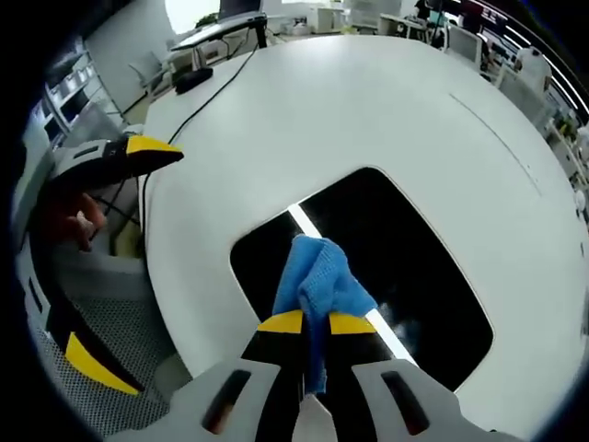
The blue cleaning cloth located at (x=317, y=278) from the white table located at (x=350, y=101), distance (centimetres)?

Roughly 24.2 centimetres.

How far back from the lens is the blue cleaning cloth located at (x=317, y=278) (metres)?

Roughly 0.104 metres.

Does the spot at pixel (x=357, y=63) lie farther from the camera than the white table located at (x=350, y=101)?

Yes.

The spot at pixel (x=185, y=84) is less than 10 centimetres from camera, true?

No.

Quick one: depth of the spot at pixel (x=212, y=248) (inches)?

Roughly 6.2 inches.

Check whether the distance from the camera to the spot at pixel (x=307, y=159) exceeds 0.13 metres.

Yes.

